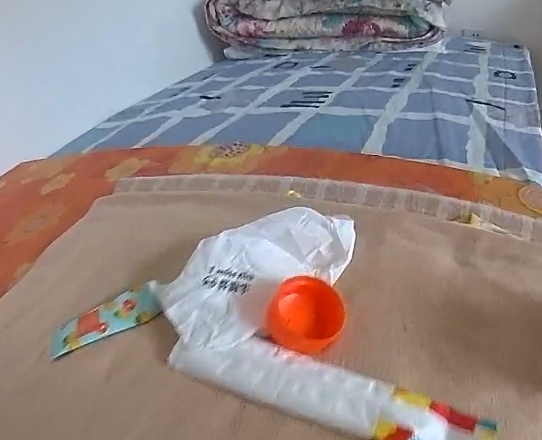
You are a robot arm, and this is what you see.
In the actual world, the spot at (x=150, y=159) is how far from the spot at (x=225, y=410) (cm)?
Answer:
49.5
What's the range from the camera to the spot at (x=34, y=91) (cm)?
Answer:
94.5
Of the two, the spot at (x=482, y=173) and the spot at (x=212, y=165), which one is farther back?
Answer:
spot at (x=212, y=165)
